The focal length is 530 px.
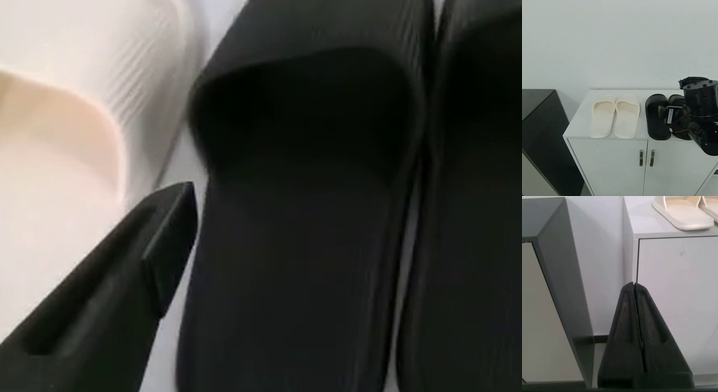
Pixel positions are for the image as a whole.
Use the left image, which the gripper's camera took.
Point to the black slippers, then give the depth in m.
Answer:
[428,227], 0.201 m

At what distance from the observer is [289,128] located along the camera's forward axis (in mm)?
230

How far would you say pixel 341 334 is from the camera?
0.189 m

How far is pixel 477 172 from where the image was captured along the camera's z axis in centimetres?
20.4

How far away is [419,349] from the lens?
182 millimetres

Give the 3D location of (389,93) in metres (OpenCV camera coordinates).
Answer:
(0.052, -0.041, 0.208)

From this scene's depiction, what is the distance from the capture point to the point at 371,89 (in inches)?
8.24

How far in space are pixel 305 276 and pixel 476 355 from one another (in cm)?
7.0

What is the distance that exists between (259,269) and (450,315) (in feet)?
0.248

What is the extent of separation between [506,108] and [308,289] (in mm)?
112

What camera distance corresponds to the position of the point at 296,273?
0.669 feet

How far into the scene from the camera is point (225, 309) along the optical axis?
0.676 ft

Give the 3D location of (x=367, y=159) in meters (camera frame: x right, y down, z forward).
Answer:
(0.044, -0.015, 0.216)

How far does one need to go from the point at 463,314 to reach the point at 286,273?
6.9 centimetres

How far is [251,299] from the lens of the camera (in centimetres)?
20.5
